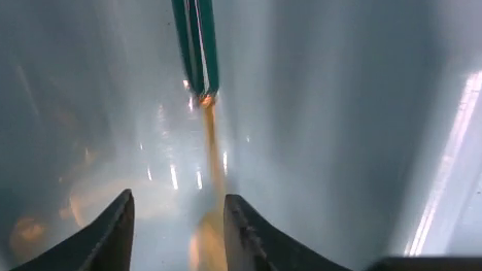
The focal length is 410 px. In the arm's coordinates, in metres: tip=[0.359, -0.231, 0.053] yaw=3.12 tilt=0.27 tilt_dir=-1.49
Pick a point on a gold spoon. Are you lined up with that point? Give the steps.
Gold spoon: at (211, 141)
Going straight down, the gripper lands at: (185, 152)
Gap right in the picture ≈ 0.011 m
Gap up in the picture ≈ 0.006 m
Picture right, in the arm's axes = (cos(yaw), sin(yaw)) = (cos(3.12), sin(3.12)) = (-1.000, 0.022)
Picture up, in the arm's axes = (-sin(yaw), cos(yaw)) = (-0.022, -1.000)
Move = gap right × picture right + gap up × picture up = 0.011 × (-1.000, 0.022) + 0.006 × (-0.022, -1.000) = (-0.011, -0.006) m
New position = tip + move = (0.359, -0.231) + (-0.011, -0.006) = (0.348, -0.237) m
Length of the move = √((-0.011)² + (-0.006)²) = 0.013 m
Lined up (within 0.02 m)? 0.013 < 0.02, so yes
